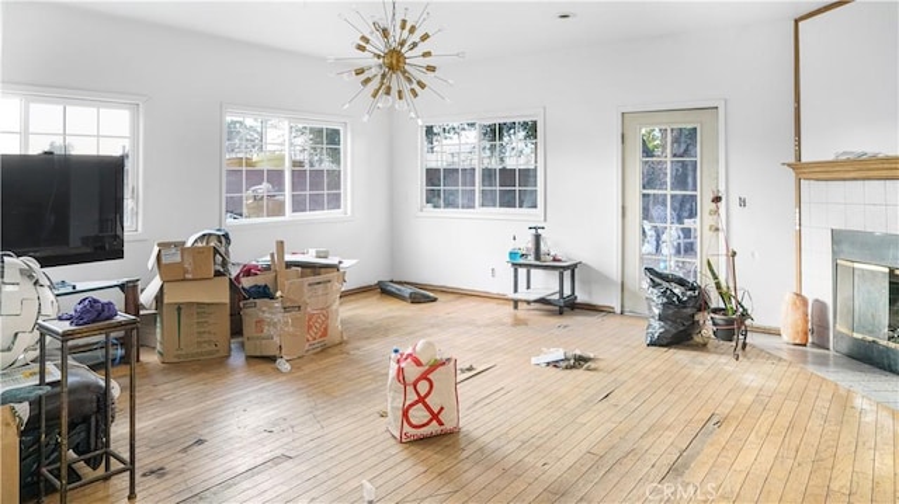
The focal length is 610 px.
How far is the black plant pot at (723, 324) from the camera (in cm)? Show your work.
Opposite edges: (723, 307), (723, 341)
Real size ≈ 28.2 cm
Size in pixels = 341 - 307 = 34 px
Distance = focal length · real size / size in pixels = 610 · 28.2 / 34 = 505.9 cm
